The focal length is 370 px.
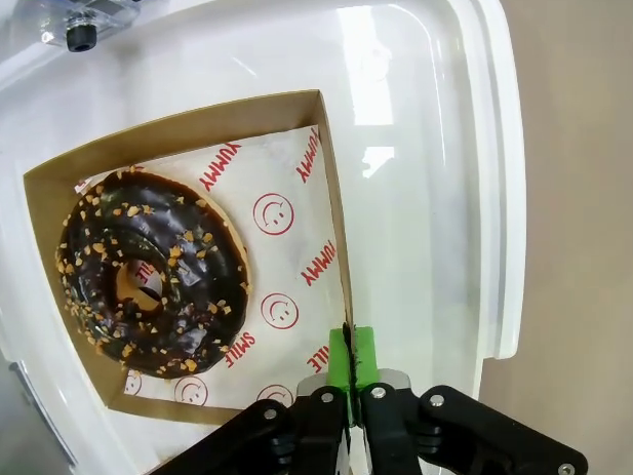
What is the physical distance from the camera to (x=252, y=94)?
0.143 meters

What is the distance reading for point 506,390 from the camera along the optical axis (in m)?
0.180

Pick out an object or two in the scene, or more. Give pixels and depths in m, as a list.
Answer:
- chocolate donut [152, 275]: 0.160 m
- brown cardboard box [187, 126]: 0.138 m

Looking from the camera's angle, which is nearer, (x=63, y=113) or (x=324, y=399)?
(x=324, y=399)

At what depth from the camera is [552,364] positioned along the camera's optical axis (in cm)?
17.4

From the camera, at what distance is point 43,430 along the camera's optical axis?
195 millimetres

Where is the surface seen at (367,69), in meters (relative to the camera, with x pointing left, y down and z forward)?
(-0.020, -0.067, 0.137)

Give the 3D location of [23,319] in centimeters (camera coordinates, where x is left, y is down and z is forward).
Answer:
(19.5, 5.3, 18.8)

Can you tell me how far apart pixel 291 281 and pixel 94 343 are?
0.103m

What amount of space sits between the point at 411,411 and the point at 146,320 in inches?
4.57

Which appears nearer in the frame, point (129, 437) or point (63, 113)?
point (63, 113)

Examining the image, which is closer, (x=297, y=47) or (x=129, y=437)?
(x=297, y=47)

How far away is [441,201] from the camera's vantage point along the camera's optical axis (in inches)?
5.93

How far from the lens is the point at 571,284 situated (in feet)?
0.529

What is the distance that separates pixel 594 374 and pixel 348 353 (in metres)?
0.172

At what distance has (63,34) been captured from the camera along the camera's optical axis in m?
0.125

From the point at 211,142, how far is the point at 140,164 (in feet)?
0.124

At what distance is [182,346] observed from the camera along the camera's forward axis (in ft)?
0.497
